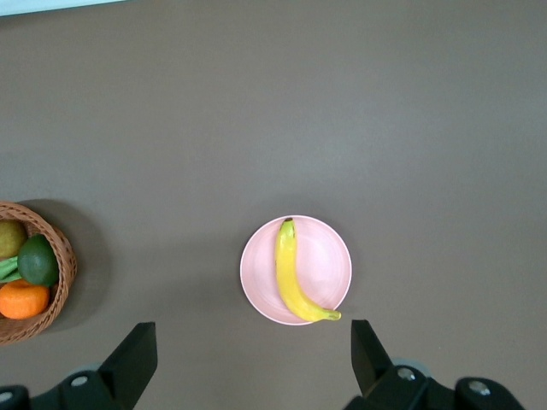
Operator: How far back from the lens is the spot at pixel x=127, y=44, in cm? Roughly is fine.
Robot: 59 centimeters
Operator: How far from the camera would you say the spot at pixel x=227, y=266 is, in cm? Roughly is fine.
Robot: 61 centimeters
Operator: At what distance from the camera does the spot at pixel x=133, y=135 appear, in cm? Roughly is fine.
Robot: 60 centimeters
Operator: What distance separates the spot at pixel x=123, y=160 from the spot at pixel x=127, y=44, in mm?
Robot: 207 millimeters
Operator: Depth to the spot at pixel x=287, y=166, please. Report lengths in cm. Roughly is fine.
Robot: 60 centimeters
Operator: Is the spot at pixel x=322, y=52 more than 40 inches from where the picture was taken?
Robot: No
